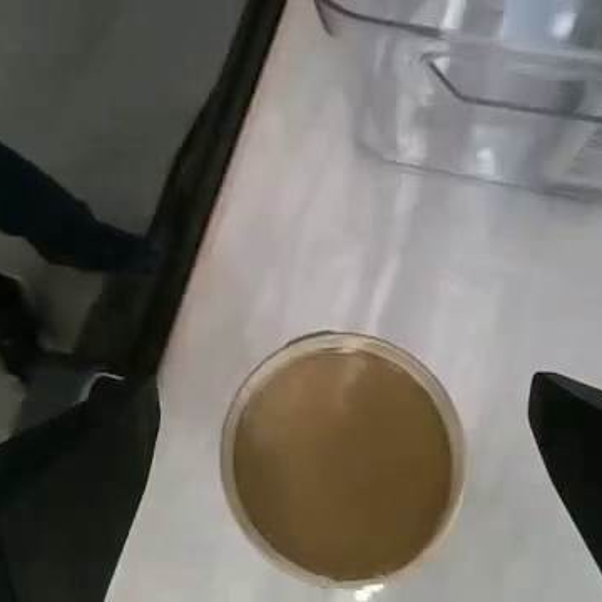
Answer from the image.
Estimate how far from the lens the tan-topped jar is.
127 millimeters.

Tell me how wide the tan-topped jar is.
57 millimeters.

